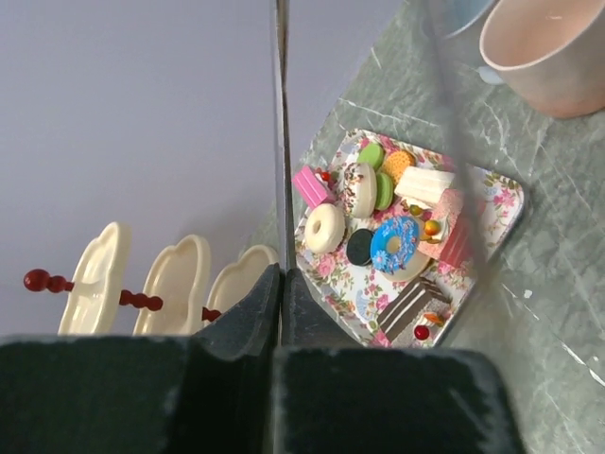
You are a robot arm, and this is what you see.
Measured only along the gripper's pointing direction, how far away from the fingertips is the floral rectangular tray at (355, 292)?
Approximately 14.6 cm
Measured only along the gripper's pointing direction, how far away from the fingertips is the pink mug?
Approximately 24.8 cm
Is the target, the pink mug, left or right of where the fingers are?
Right
